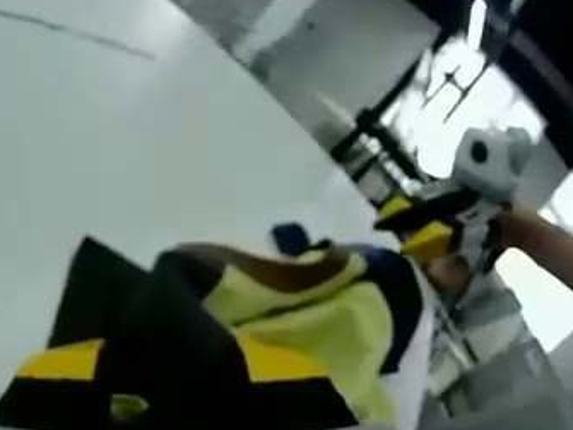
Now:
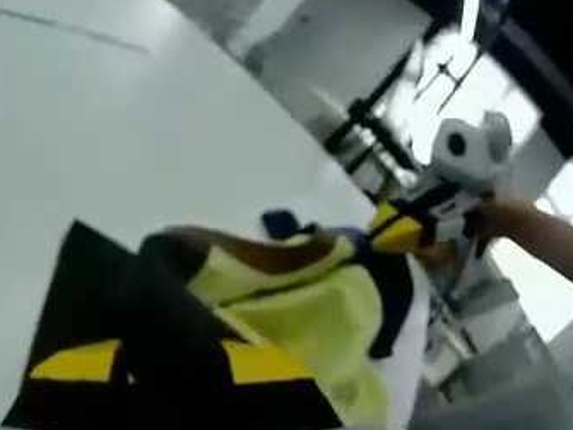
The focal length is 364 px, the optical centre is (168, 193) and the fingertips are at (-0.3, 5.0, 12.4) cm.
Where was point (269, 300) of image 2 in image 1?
[281, 320]
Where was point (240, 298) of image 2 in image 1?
[253, 318]
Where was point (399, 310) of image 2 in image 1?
[408, 327]
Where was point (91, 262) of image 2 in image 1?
[104, 279]
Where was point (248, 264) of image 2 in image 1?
[262, 283]
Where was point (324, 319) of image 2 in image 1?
[335, 339]
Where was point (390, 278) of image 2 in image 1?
[400, 294]
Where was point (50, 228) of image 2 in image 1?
[59, 241]
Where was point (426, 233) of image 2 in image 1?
[454, 238]
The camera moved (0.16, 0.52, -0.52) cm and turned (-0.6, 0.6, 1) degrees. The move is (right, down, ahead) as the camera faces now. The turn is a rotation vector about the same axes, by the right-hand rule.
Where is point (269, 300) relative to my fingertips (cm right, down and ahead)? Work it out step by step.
In image 1: (281, 320)
Lens distortion: too large to triangulate
Depth by eye ≈ 18.8 cm
Right of the camera ≈ 5.5 cm
Down from the camera ≈ 5.9 cm
From the fingertips = (right, down, depth) − fingertips = (5.5, 5.9, 18.8) − (-0.3, 5.0, 12.4) = (5.8, 0.9, 6.4) cm
Would the fingertips close on that exact spot? no
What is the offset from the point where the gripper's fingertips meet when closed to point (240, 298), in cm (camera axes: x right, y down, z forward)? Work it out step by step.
In image 1: (253, 318)
Lens distortion: too large to triangulate
Depth by eye ≈ 18.5 cm
Right of the camera ≈ 3.8 cm
Down from the camera ≈ 5.6 cm
From the fingertips = (right, down, depth) − fingertips = (3.8, 5.6, 18.5) − (-0.3, 5.0, 12.4) = (4.1, 0.6, 6.1) cm
Would the fingertips close on that exact spot? no
